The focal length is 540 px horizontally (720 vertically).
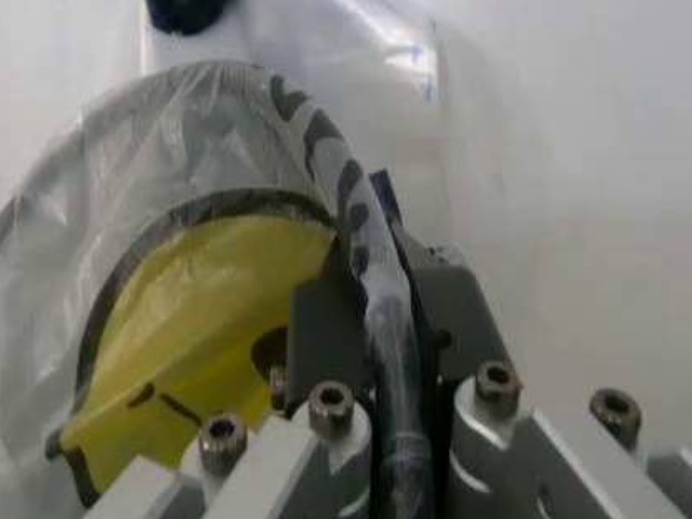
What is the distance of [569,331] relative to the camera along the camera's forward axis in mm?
393

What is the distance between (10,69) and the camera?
418 millimetres

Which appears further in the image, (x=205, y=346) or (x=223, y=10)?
(x=223, y=10)

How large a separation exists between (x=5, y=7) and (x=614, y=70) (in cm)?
43.7

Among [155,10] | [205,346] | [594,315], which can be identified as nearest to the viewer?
[205,346]

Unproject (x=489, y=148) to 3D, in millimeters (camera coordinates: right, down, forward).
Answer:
(95, -55, 364)

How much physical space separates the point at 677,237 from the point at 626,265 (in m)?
0.03

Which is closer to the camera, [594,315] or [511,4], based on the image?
[511,4]

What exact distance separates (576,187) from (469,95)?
3.25 inches

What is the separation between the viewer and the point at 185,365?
0.13 meters

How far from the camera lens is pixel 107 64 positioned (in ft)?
1.31

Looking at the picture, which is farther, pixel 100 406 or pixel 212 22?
pixel 212 22

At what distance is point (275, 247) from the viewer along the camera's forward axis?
0.438ft

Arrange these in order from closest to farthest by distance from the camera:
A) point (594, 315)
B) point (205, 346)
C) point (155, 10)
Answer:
point (205, 346) < point (155, 10) < point (594, 315)

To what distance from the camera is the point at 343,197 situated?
119 millimetres

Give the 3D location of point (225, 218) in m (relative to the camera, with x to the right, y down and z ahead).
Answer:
(-0.031, -0.008, 0.138)

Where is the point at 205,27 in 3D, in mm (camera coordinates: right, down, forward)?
(-92, -113, 344)

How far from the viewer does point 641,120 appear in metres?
0.34

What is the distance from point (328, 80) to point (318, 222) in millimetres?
227

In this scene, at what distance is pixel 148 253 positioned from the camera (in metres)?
0.14

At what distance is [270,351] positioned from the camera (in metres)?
0.14

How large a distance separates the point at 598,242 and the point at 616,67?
8.6 centimetres

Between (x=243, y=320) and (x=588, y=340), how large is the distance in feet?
1.07
